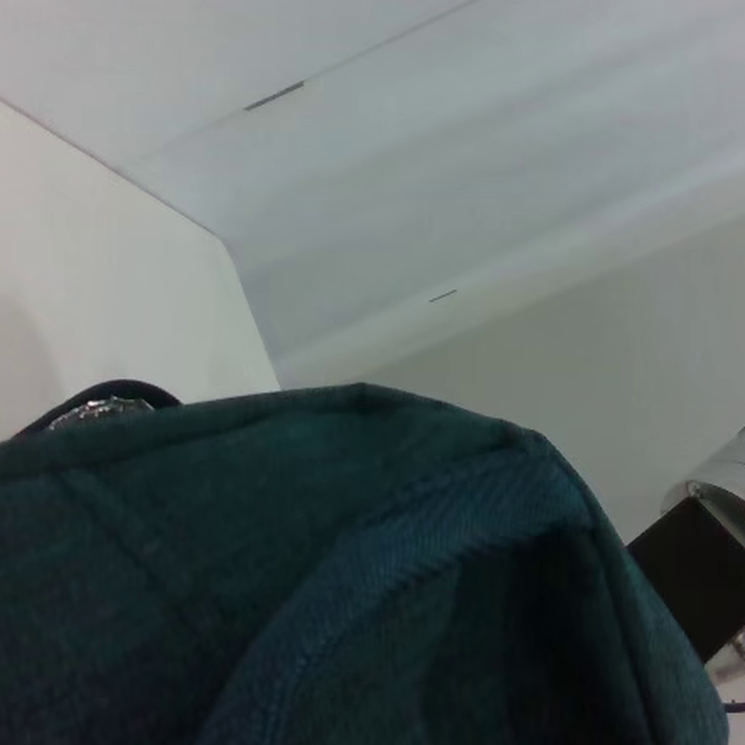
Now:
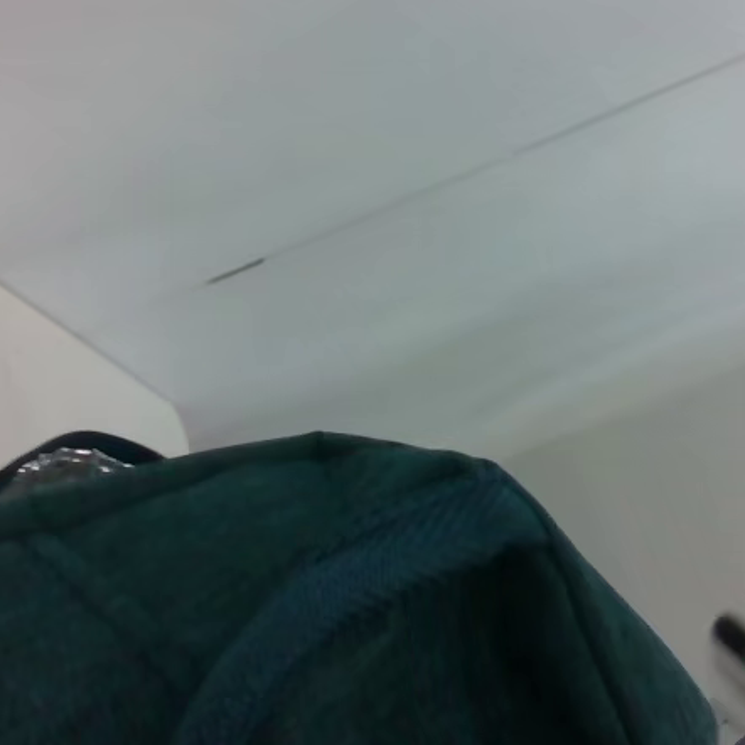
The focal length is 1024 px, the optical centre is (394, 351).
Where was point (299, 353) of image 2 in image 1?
[347, 183]
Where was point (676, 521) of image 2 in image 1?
[744, 347]
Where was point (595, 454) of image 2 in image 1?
[661, 280]
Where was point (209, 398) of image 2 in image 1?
[257, 233]
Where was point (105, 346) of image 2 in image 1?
[144, 181]
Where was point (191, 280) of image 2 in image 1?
[226, 108]
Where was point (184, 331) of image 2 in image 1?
[224, 163]
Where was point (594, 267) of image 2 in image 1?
[663, 79]
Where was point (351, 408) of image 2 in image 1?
[405, 240]
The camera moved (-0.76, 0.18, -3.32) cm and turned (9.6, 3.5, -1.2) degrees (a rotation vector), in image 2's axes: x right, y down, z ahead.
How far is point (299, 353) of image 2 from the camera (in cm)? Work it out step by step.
Same point in image 1: (347, 183)
Lens distortion: small
Without the rotation = (347, 183) rotated by (-9.6, -3.5, 1.2) degrees = (287, 354)
Shift in x = 287 - 299 = -12 px
Pixels from centre = 287 - 394 = -107 px
Depth = (focal length * move right - pixels from centre * move ahead) / shift = (1024 * (-0.76) - (-107) * (-3.32)) / (-12) = (-778.24 - 355.24) / (-12) = -1133.48 / (-12) = 94.5 cm
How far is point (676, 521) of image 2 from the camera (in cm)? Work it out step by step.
Same point in image 1: (744, 347)
Lens distortion: small
Without the rotation = (744, 347) rotated by (-9.6, -3.5, 1.2) degrees = (678, 525)
Shift in y = 525 - 521 = 4 px, too small to triangulate
Depth ≈ 156.6 cm
